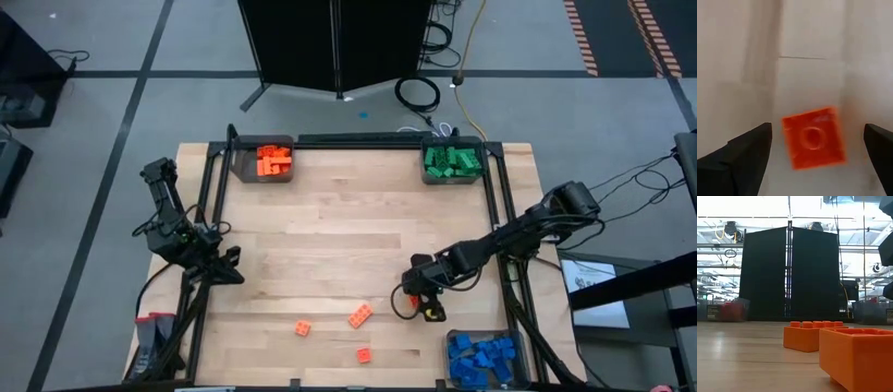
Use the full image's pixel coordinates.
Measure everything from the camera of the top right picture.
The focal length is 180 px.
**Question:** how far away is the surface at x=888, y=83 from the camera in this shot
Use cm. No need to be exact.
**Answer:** about 11 centimetres

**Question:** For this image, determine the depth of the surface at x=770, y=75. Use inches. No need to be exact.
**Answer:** about 5 inches

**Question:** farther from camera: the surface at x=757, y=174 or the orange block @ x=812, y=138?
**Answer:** the orange block @ x=812, y=138

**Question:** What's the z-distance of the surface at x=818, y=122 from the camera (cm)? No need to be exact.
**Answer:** about 10 centimetres

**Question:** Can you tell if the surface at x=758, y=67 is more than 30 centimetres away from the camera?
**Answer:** no

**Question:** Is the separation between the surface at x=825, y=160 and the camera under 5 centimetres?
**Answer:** no

